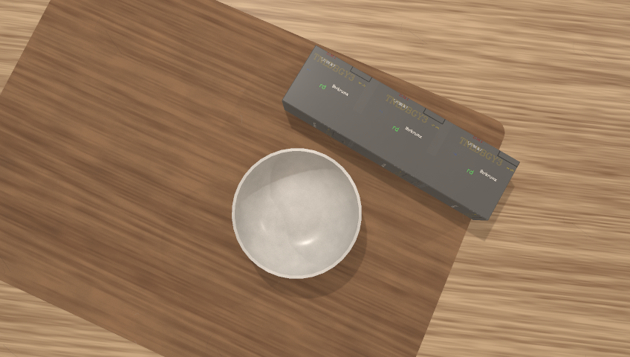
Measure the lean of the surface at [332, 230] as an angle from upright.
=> 51 deg
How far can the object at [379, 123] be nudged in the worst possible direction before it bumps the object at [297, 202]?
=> 2.8 centimetres
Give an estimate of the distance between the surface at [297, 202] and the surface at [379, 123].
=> 12.7 centimetres
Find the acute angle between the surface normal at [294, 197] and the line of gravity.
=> 0 deg
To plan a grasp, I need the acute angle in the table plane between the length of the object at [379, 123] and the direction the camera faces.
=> 60 deg
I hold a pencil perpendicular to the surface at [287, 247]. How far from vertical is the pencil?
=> 36 deg
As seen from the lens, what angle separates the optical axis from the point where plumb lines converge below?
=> 5 deg
